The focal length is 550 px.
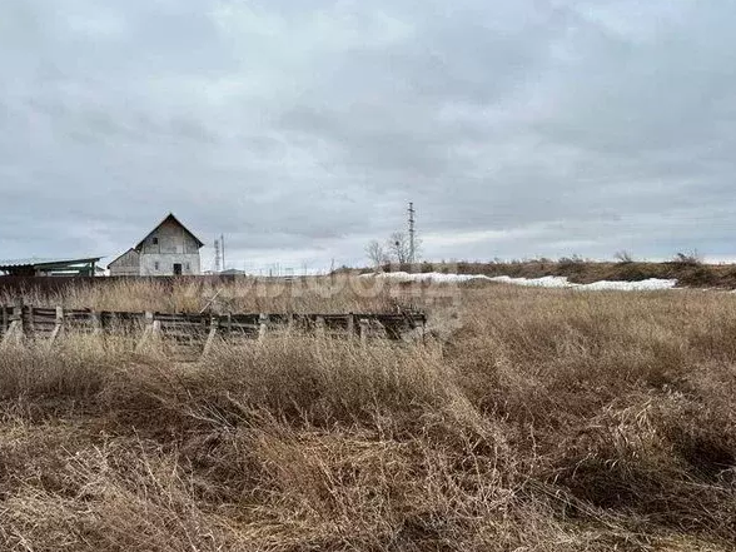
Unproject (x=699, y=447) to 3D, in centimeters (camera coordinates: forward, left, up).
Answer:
(398, -229, -122)

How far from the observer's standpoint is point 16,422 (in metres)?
4.66

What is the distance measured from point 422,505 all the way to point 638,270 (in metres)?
32.8

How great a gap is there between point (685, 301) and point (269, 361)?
9.59 meters

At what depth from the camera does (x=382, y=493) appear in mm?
3124

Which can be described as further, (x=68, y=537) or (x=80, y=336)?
(x=80, y=336)

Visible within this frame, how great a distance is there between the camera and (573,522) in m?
3.07

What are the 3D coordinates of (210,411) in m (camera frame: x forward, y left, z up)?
(4.75, 1.42, -1.23)

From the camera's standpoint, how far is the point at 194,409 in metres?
4.73

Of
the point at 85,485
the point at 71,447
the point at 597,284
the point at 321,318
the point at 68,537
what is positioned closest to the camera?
the point at 68,537

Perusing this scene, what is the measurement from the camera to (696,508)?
325 cm

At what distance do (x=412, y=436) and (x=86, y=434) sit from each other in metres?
2.81

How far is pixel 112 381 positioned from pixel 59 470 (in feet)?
7.08

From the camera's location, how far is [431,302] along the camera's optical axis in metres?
13.9

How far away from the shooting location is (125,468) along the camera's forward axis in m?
3.57

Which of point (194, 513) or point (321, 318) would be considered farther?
point (321, 318)

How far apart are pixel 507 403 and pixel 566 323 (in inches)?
153

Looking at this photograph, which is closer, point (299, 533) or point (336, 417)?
point (299, 533)

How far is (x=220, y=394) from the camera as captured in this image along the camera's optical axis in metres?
4.97

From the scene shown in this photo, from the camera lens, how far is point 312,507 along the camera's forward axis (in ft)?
9.75

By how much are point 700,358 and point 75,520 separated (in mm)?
6264

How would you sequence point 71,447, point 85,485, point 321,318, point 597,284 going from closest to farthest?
point 85,485
point 71,447
point 321,318
point 597,284

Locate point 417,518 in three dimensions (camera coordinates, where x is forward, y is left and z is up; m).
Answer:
(2.87, -0.25, -1.30)
